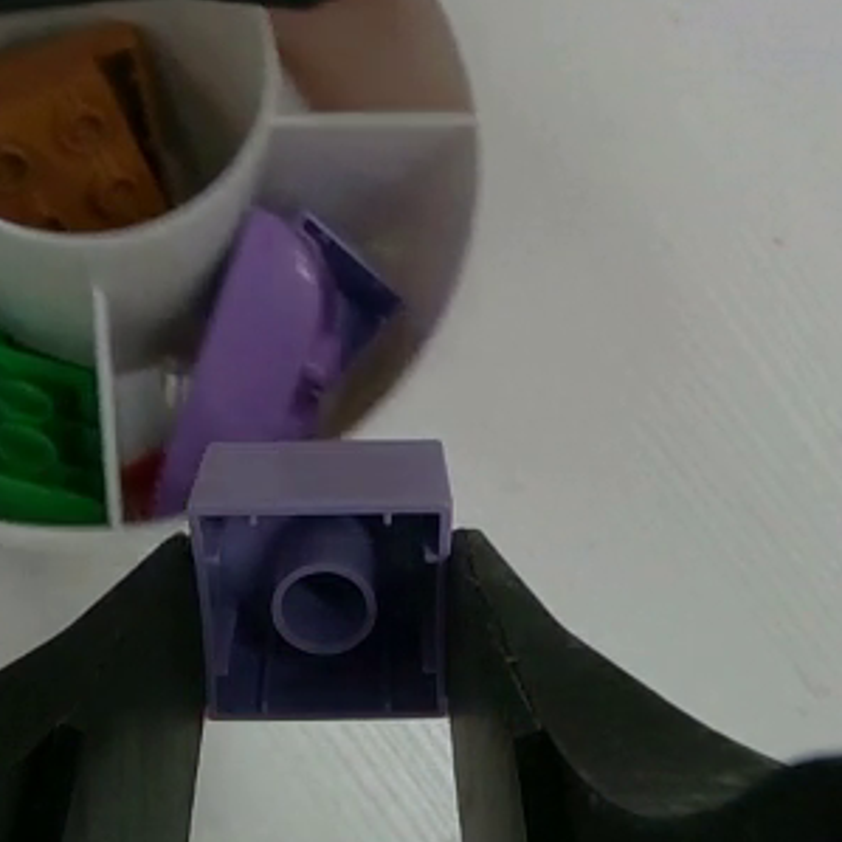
Which would a tape measure from the camera show a bigger reading for, the purple lego at (322,536) or the orange-brown lego at (46,156)?
a. the orange-brown lego
b. the purple lego
a
To crop this photo so the orange-brown lego at (46,156) stays in but the purple lego at (322,536) is cut off, which side should I trim from, right or left?
a. left
b. right
b
Would a right-to-left scan of this photo reach the purple lego at (322,536) before the orange-brown lego at (46,156)?
a. yes
b. no
a
